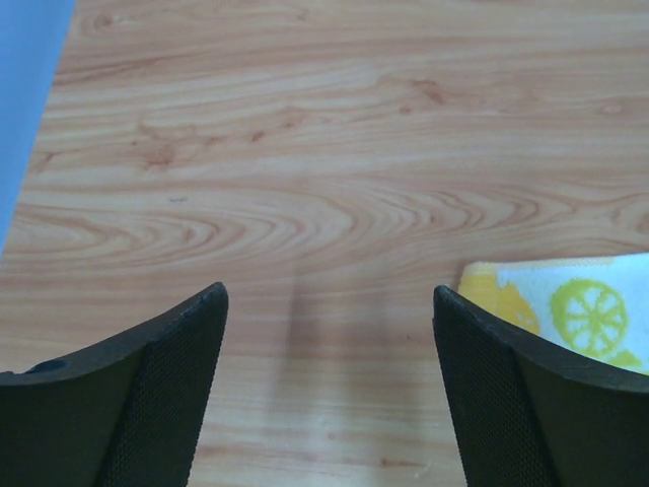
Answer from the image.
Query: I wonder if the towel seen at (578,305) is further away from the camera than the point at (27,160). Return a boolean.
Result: false
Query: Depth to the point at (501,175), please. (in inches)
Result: Close to 8.8 in.
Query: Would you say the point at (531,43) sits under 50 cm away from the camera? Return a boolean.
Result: true
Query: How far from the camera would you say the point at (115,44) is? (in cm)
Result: Around 30.9 cm.
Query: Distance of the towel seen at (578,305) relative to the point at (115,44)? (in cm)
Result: Approximately 36.8 cm.
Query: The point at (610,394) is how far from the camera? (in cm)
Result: It's 5.5 cm away.
